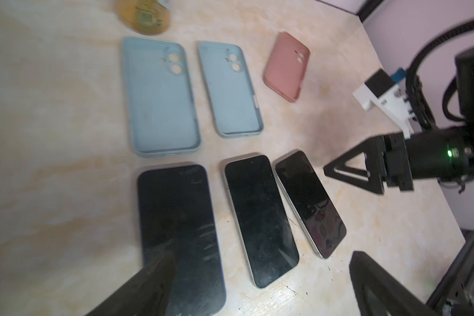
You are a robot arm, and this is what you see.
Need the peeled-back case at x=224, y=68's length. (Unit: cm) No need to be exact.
Approx. 16 centimetres
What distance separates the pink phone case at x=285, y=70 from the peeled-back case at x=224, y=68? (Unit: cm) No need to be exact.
Approx. 13 centimetres
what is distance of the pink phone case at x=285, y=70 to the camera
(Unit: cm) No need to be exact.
Approx. 36 centimetres
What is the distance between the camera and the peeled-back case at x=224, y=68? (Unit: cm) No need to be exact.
Approx. 29 centimetres
